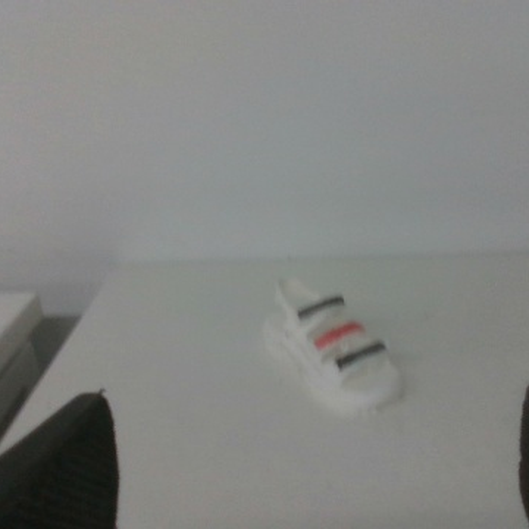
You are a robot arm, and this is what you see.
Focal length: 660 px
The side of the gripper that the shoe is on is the right.
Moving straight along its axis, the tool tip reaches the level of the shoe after 28.4 centimeters.
